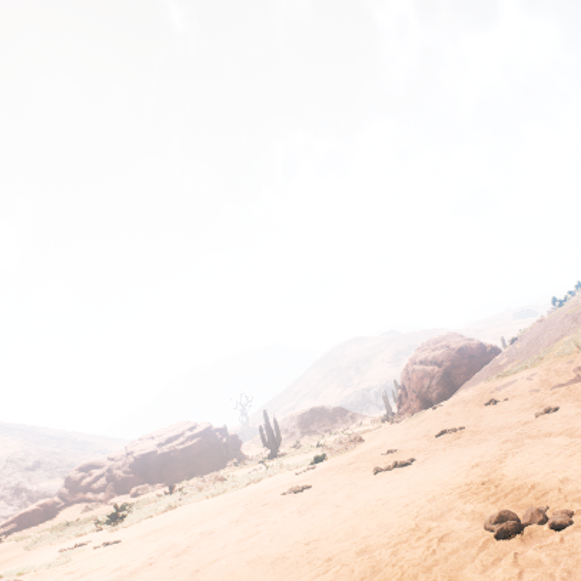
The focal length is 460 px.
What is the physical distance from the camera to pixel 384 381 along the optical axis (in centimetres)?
7612

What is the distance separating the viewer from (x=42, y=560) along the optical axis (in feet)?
33.9

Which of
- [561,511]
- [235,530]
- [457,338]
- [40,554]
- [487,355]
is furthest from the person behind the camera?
[457,338]

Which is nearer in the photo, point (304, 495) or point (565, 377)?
point (304, 495)

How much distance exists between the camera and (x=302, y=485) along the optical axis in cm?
878

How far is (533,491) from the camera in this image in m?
3.70

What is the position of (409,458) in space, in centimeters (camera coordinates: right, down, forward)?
(215, 303, 762)

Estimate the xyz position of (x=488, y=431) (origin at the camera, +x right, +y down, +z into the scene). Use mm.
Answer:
(3817, 2730, 8082)

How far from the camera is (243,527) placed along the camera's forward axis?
639cm

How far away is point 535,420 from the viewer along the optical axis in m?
7.72

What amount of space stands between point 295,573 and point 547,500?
2.15 m

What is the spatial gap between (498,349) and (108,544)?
2060 centimetres

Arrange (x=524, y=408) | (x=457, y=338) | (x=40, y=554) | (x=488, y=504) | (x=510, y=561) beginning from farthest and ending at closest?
(x=457, y=338), (x=40, y=554), (x=524, y=408), (x=488, y=504), (x=510, y=561)

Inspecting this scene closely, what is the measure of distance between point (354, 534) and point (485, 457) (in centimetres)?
283

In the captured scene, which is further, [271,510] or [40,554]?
[40,554]

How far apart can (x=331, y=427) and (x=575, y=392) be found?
131 ft

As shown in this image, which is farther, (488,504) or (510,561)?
(488,504)

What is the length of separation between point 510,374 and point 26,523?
3298 cm

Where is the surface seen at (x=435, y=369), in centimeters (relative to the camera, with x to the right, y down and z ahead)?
(822, 458, 2447)

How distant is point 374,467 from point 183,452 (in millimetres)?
31562

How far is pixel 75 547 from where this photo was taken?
35.7 feet

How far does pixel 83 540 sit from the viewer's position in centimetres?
1206

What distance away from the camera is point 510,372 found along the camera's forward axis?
1275cm
